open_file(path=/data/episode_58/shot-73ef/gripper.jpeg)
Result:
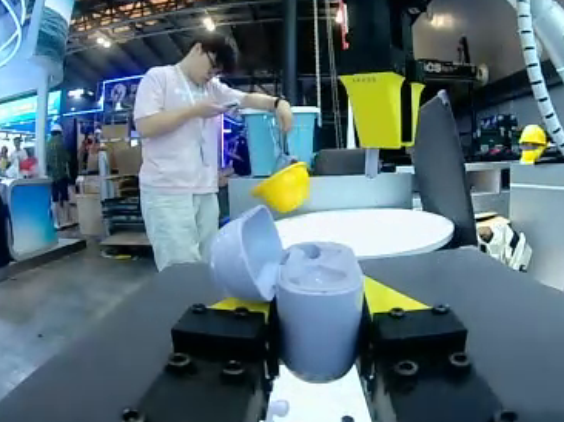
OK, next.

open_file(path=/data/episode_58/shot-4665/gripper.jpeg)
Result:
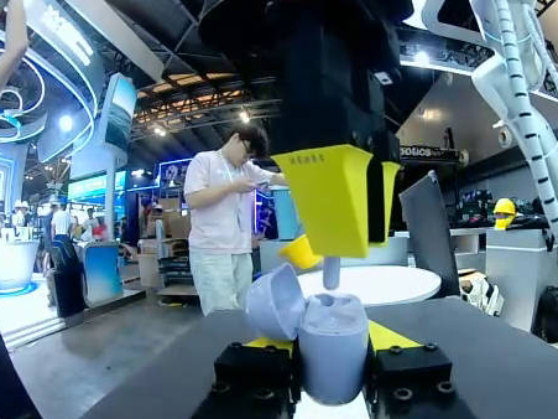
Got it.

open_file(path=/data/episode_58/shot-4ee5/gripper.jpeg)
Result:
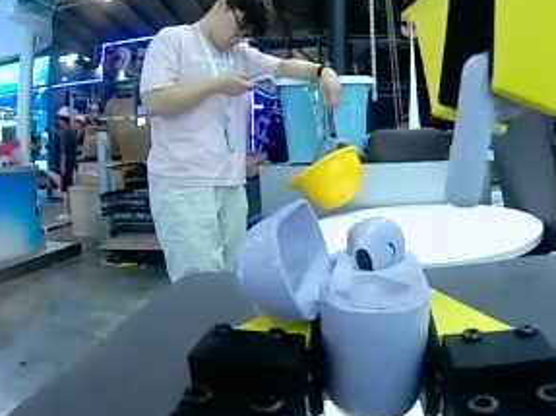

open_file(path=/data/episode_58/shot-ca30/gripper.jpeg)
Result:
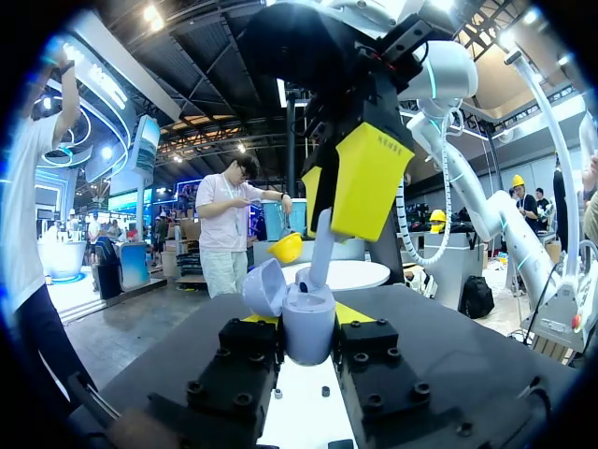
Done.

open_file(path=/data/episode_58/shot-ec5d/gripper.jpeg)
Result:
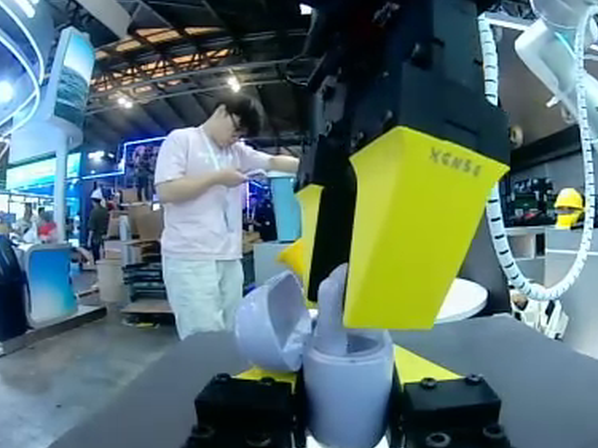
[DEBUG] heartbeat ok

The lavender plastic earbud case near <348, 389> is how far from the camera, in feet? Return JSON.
{"estimate_ft": 0.2}
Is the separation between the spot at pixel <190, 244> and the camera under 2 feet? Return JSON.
{"estimate": false}
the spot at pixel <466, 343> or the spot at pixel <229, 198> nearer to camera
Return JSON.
{"estimate": "spot at pixel <466, 343>"}
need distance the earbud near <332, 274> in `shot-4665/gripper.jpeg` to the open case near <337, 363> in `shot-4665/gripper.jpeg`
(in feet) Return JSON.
{"estimate_ft": 0.1}
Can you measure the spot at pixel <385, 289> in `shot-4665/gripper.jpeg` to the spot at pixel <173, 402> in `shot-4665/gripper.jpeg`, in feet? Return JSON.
{"estimate_ft": 2.6}
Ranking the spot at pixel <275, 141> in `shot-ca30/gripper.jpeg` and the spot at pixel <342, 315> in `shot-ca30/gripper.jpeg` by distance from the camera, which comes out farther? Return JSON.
{"estimate": "spot at pixel <275, 141> in `shot-ca30/gripper.jpeg`"}
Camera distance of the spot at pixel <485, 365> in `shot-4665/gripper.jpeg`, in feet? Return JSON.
{"estimate_ft": 0.8}
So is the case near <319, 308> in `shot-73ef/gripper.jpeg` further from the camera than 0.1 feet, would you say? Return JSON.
{"estimate": true}
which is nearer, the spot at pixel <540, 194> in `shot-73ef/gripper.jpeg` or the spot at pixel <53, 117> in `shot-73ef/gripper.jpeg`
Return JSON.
{"estimate": "spot at pixel <540, 194> in `shot-73ef/gripper.jpeg`"}
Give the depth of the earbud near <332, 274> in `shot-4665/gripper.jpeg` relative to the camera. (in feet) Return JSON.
{"estimate_ft": 0.3}
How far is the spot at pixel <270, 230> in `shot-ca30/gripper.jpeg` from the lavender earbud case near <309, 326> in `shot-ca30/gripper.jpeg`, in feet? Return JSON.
{"estimate_ft": 4.7}
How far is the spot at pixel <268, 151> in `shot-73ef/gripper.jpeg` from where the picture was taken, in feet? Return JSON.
{"estimate_ft": 4.8}
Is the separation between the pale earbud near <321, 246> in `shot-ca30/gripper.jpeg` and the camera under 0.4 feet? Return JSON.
{"estimate": true}
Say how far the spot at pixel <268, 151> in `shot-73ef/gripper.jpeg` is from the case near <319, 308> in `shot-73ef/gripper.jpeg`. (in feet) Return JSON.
{"estimate_ft": 4.6}
